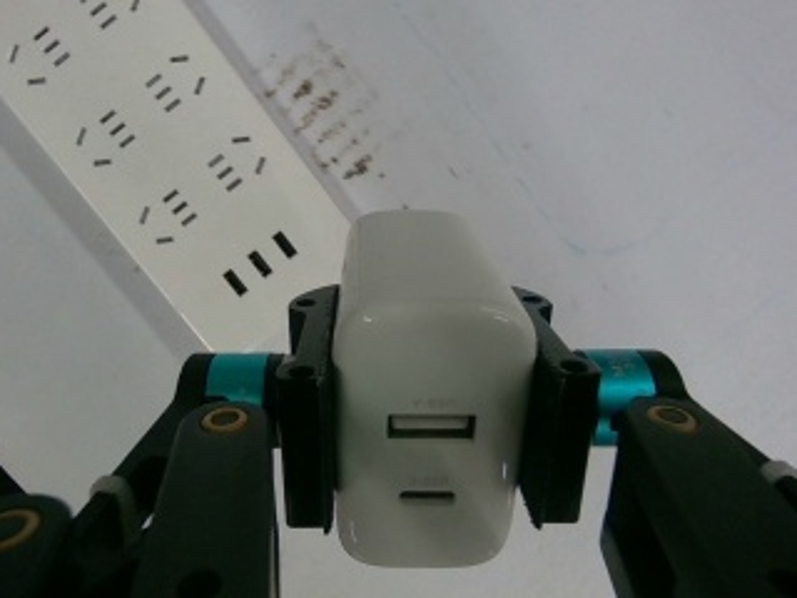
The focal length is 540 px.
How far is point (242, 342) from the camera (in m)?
0.24
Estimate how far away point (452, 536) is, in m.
0.10
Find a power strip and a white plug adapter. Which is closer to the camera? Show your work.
Power strip: at (110, 73), depth ≈ 22.2 cm
White plug adapter: at (434, 337), depth ≈ 8.3 cm
Compare the depths: 8.3 < 22.2
Answer: white plug adapter
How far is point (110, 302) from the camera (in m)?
0.27
